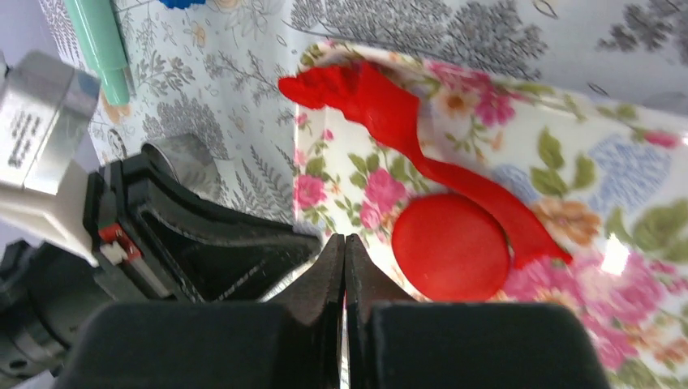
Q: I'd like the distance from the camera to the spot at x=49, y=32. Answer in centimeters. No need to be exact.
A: 45
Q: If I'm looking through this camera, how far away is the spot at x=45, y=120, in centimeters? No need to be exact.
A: 11
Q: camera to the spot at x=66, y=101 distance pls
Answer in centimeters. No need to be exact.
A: 12
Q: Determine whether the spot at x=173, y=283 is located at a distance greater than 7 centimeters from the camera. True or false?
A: True.
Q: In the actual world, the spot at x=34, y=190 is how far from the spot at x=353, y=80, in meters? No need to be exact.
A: 0.13
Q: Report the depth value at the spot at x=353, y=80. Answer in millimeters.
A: 159
